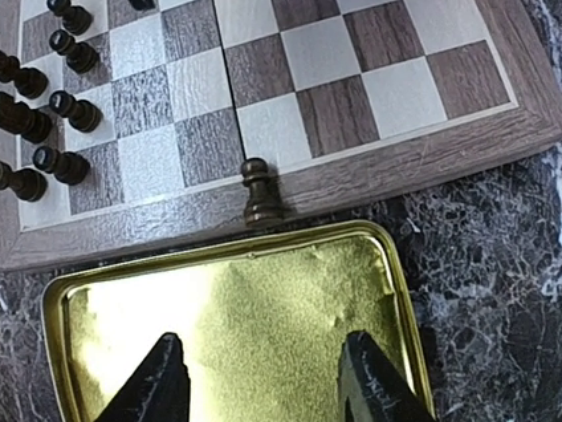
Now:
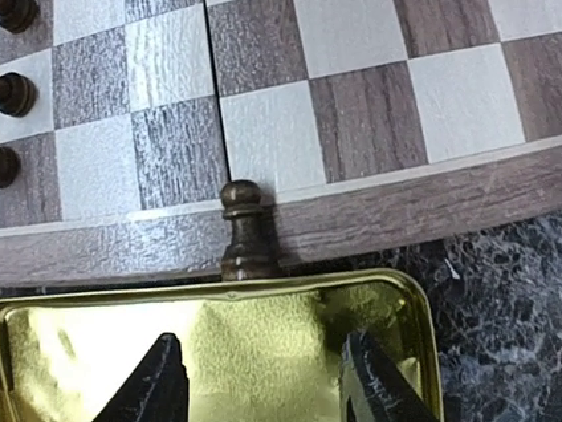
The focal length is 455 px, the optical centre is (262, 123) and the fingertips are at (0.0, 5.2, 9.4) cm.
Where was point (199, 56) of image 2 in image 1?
[220, 82]
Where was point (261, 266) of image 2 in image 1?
[271, 209]
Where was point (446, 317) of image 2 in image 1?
[413, 262]
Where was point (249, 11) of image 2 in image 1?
[253, 50]
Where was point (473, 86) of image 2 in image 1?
[408, 86]
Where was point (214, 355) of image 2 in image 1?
[239, 305]
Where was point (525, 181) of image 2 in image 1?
[450, 145]
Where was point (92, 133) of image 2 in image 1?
[145, 139]
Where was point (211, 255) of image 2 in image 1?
[236, 213]
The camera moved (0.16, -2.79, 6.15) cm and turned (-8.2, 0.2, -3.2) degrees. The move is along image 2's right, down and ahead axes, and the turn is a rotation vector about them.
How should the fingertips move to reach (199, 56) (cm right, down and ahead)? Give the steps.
Match in image 1: (220, 82)
Lens distortion: small
With the camera's turn undone = (220, 82) rotated by (8.2, -0.2, 3.2) degrees = (222, 13)
Shift in y = 13 - 56 = -43 px
Pixels from centre = 13 - 123 = -110 px
Depth = (focal length * move down - pixels from centre * move ahead) / shift = (455 * (-2.79) - (-110) * 6.15) / (-43) = (-1269.45 - (-676.5)) / (-43) = -592.95 / (-43) = 13.8 cm
Right of the camera = (x - centre x) * depth / focal length = (199 - 262) * 13.8 / 455 = -1.9 cm
Down from the camera = (y - centre y) * depth / focal length = (56 - 123) * 13.8 / 455 = -2.0 cm
Offset = (right, down, depth) - fingertips = (-1.9, -2.0, 13.8) - (0.0, 5.2, 9.4) = (-1.9, -7.2, 4.4) cm
Would closing now pinch that exact spot? no
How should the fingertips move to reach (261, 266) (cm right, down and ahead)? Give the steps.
Match in image 1: (271, 209)
Lens distortion: small
With the camera's turn undone = (271, 209) rotated by (8.2, -0.2, 3.2) degrees = (266, 143)
Shift in y = 143 - 266 = -123 px
Pixels from centre = 143 - 123 = 20 px
Depth = (focal length * move down - pixels from centre * move ahead) / shift = (455 * (-2.79) - 20 * 6.15) / (-123) = (-1269.45 - 123) / (-123) = -1392.45 / (-123) = 11.3 cm
Right of the camera ≈ 0.0 cm
Down from the camera ≈ 3.7 cm
Offset = (right, down, depth) - fingertips = (0.0, 3.7, 11.3) - (0.0, 5.2, 9.4) = (0.0, -1.5, 1.9) cm
Would closing now pinch that exact spot? no
